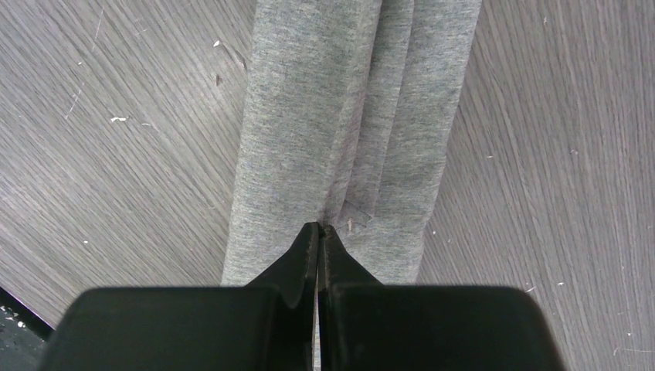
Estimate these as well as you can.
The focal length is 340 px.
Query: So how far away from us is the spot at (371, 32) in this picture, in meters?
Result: Approx. 0.143 m.
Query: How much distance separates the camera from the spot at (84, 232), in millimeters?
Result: Approx. 173 mm.
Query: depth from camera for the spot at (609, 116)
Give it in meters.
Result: Approx. 0.173 m.
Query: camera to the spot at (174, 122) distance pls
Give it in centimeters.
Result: Approx. 15.4 cm.
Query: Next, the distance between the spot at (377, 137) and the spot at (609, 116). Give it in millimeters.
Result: Approx. 124 mm.
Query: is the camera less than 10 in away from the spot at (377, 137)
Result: Yes.
